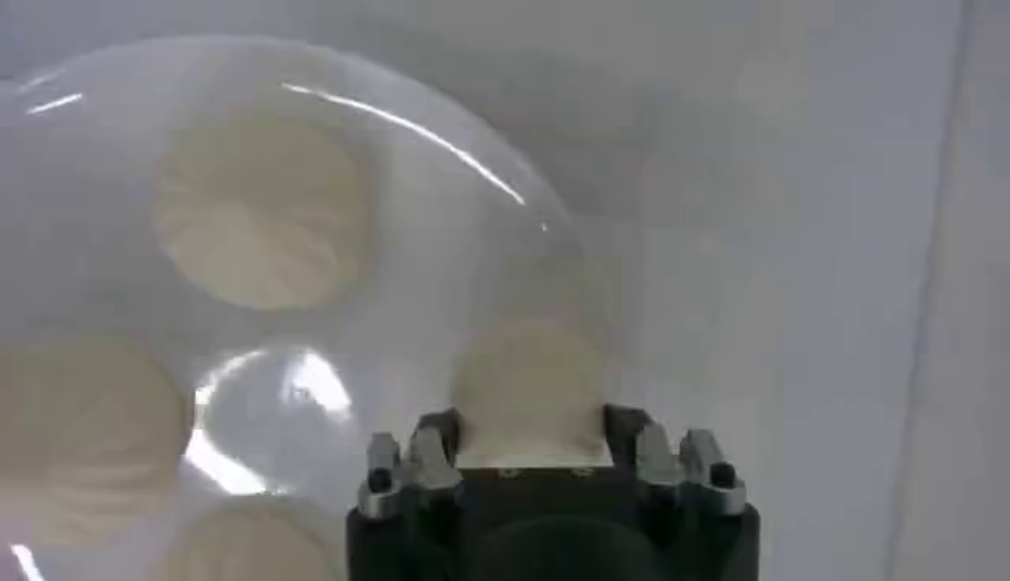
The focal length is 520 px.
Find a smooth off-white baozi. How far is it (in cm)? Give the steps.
Location: (261, 212)
Edge pixels: (249, 307), (273, 115)
Span in the image = sqrt((273 - 249)**2 + (307 - 115)**2) = 193 px
Real span ~ 8.1 cm
Depth = focal length * real span / span in the image = 520 * 8.1 / 193 = 21.8 cm
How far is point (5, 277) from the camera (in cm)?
19.5
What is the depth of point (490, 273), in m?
0.238
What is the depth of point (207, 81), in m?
0.197
